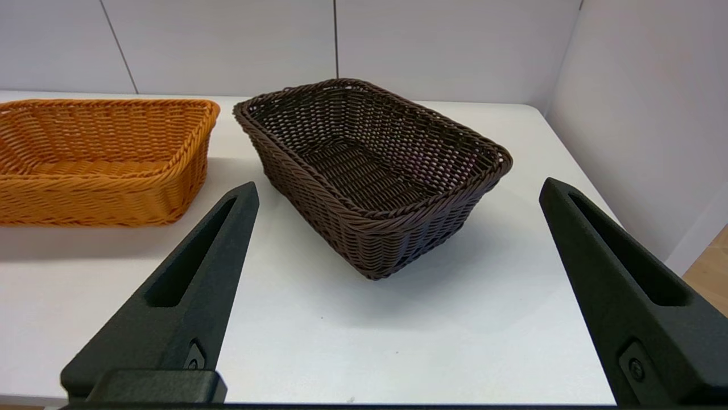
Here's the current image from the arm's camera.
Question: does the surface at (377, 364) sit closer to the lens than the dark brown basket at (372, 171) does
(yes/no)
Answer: yes

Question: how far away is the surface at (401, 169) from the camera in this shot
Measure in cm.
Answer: 46.0 centimetres

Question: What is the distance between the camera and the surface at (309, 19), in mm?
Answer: 603 millimetres

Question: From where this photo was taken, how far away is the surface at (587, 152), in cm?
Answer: 53.9 centimetres

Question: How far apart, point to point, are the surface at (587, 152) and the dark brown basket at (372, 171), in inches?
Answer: 12.9 inches

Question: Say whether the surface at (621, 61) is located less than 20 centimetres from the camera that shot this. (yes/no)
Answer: no

